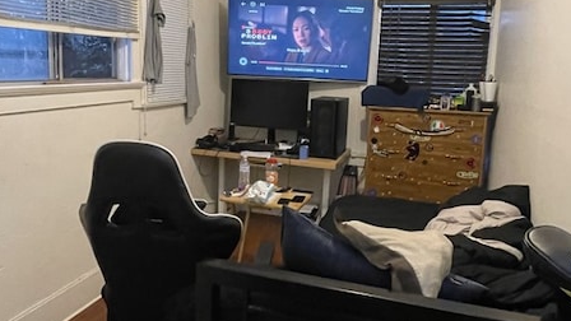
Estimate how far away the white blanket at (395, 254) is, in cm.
114.8
